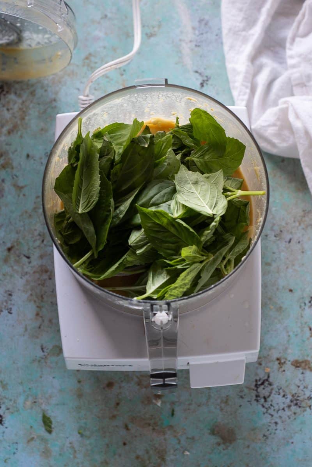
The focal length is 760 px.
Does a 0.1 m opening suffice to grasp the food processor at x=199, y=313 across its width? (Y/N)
N
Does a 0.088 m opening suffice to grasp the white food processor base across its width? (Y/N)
N
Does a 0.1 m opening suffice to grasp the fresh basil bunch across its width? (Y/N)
N
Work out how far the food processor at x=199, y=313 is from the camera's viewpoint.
0.734 m
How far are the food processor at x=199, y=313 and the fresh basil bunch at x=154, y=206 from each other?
0.136 m
